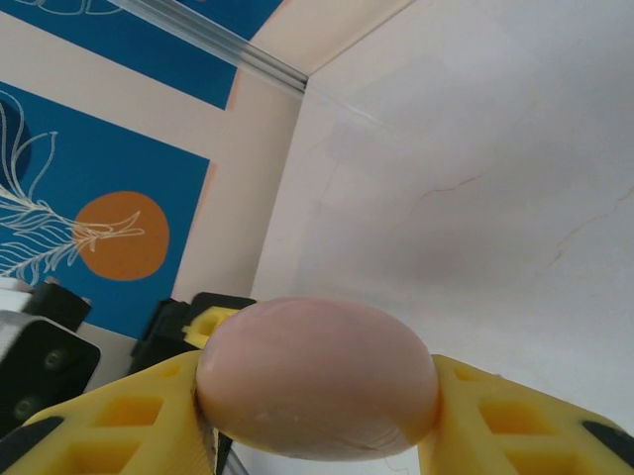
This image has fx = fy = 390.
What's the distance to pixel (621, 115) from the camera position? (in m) 0.269 metres
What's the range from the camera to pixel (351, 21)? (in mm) 659 millimetres
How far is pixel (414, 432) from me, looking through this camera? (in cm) 6.8 centimetres
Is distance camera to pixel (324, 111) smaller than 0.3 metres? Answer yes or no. No
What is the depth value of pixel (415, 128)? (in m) 0.460 metres
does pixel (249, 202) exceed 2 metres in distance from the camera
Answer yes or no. No
